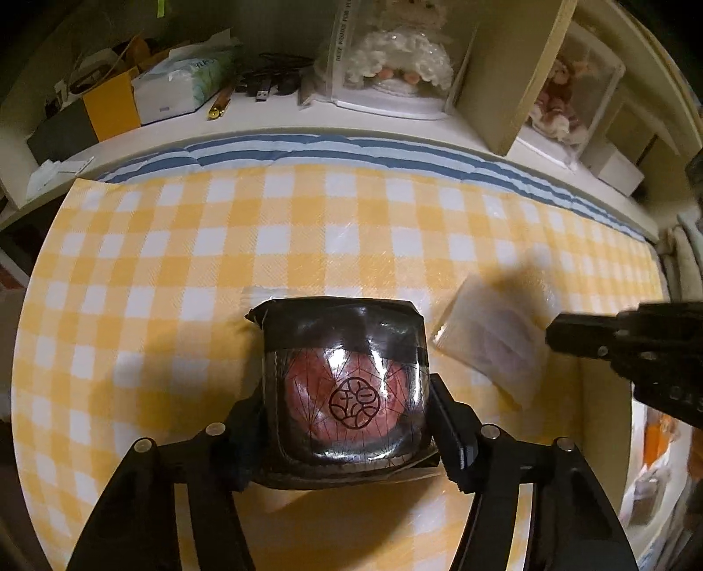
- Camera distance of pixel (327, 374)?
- ~3.6 inches
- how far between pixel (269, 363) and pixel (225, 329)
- ~2.4 inches
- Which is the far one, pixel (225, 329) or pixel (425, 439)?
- pixel (225, 329)
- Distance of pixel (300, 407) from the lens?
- ~3.5 inches
